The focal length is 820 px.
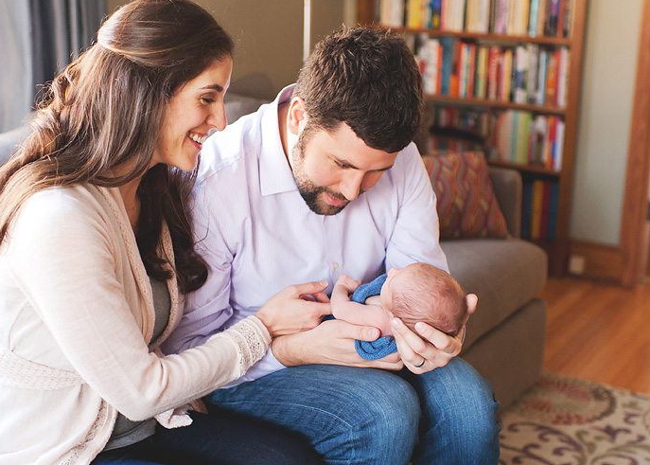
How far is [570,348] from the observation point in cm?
305

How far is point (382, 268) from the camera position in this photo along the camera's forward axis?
1761mm

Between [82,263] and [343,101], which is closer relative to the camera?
[82,263]

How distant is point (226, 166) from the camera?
61.3 inches

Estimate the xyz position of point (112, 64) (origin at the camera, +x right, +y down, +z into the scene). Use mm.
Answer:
(-322, -253, 1240)

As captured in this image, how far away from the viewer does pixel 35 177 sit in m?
1.18

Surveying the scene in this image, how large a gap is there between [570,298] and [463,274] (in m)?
1.47

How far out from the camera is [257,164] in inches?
62.7

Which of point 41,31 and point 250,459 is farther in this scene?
point 41,31

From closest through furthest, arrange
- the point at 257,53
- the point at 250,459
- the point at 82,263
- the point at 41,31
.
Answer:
the point at 82,263 → the point at 250,459 → the point at 41,31 → the point at 257,53

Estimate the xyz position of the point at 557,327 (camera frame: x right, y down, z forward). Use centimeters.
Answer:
(92, 38, 326)

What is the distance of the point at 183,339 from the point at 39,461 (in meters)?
0.43

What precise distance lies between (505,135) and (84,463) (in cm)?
312

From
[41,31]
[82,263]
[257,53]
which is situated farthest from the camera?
[257,53]

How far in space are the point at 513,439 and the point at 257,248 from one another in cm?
116

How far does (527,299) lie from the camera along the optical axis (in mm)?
2544

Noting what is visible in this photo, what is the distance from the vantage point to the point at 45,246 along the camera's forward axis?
1.11 metres

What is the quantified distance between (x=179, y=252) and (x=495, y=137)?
2.77 m

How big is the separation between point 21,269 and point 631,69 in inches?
123

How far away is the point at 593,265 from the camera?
383 cm

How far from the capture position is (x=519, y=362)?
98.3 inches

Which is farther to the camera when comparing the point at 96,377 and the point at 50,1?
the point at 50,1

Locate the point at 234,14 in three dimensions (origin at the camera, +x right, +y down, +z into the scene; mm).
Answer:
(-371, -887, 3364)
